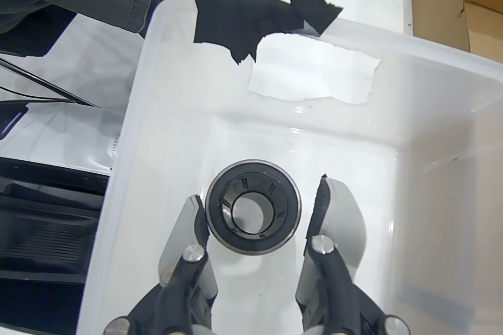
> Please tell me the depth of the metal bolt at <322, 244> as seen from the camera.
around 3.5 inches
